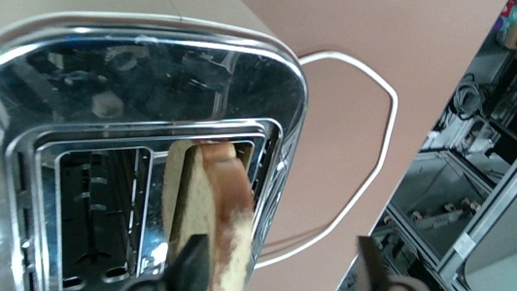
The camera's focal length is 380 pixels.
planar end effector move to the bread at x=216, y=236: Left by 3 centimetres and up by 0 centimetres
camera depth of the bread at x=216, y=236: 18 centimetres
